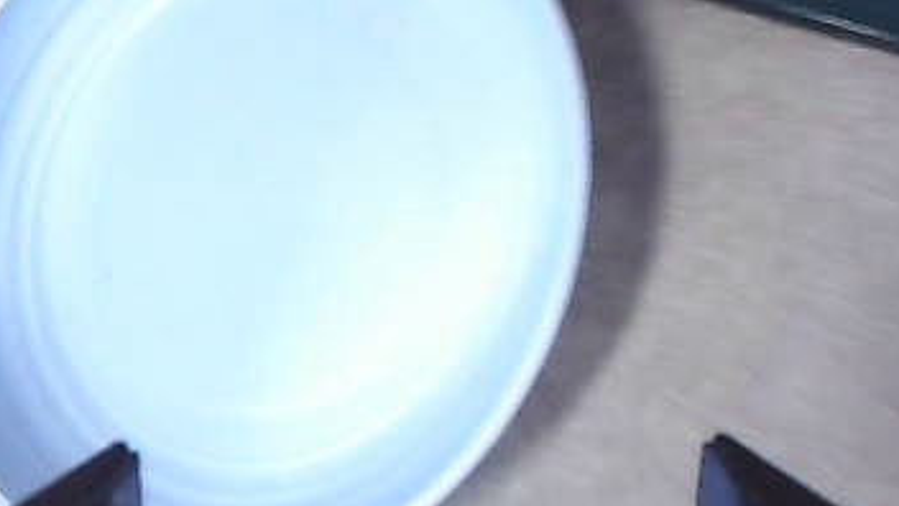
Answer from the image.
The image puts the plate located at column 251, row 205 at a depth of 12 inches.
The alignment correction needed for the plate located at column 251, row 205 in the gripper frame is 2 inches left and 2 inches down.
